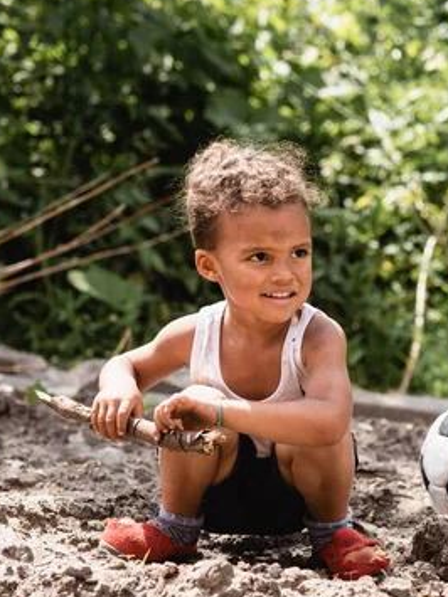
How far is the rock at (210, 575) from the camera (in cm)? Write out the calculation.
Edges: (192, 575), (234, 575)
True size ≈ 8.8 cm
Size in the image = 234 − 192 = 42 px
Focal length ≈ 1240 px
Depth = focal length × true size / size in the image = 1240 × 8.8 / 42 = 259.8 cm
